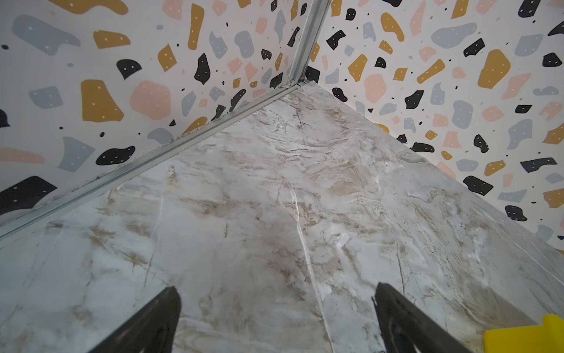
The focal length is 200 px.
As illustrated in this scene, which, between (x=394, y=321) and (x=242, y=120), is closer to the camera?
(x=394, y=321)

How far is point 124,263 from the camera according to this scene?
0.188m

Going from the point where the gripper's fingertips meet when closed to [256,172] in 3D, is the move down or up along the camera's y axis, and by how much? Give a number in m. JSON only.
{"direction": "up", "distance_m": 0.067}

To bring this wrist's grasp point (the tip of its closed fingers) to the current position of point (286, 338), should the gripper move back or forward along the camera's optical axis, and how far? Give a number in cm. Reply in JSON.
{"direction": "forward", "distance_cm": 9.7}

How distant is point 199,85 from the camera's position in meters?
0.322

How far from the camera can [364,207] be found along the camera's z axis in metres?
0.317

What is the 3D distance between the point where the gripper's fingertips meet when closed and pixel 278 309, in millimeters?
129

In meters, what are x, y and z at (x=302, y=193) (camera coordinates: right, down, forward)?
(0.036, 0.013, 0.295)

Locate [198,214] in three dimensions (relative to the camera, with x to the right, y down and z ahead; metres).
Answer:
(-0.095, 0.033, 0.233)

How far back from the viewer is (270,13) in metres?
0.359

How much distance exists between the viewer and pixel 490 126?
418mm

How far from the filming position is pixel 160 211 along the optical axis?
0.730 ft

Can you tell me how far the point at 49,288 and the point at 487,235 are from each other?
61.7cm

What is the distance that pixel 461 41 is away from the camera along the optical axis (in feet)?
1.239

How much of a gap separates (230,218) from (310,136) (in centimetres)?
22.0

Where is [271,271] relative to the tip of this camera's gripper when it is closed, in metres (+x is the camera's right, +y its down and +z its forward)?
(-0.007, 0.040, 0.127)

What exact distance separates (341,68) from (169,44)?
414mm

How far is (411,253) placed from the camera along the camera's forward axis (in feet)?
0.961

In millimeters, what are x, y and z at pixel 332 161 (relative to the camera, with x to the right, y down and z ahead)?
(97, -39, 356)

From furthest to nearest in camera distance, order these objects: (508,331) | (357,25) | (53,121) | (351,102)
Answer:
(351,102) > (357,25) > (508,331) > (53,121)

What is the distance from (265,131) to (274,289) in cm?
23.7

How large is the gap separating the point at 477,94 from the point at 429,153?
13.7 centimetres

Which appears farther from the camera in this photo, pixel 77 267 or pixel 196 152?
pixel 196 152

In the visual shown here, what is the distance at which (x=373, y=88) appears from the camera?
1.620 feet

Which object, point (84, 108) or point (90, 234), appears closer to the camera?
point (90, 234)

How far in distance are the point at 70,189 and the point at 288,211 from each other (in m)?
0.279

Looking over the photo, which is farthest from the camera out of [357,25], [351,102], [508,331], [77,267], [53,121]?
[351,102]
